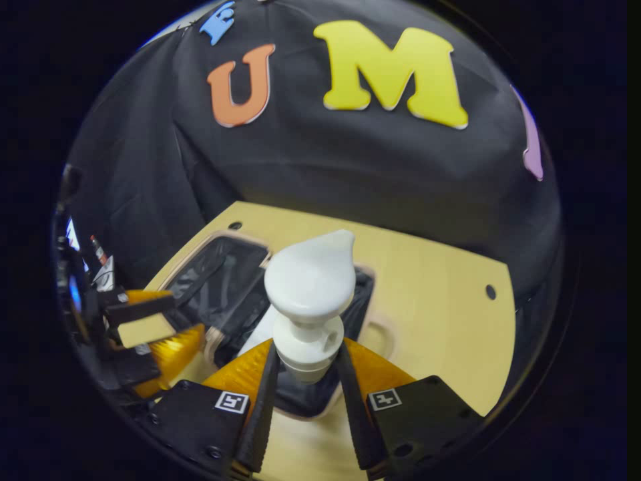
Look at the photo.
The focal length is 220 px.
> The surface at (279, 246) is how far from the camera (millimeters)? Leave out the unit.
520
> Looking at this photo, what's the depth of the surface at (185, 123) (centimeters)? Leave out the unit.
48.9
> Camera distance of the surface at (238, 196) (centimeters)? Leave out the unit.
65.4
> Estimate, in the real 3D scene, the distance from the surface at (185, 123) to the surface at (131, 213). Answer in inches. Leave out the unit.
18.0
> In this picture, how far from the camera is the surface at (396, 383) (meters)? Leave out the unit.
0.080
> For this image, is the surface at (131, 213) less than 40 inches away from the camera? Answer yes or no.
yes
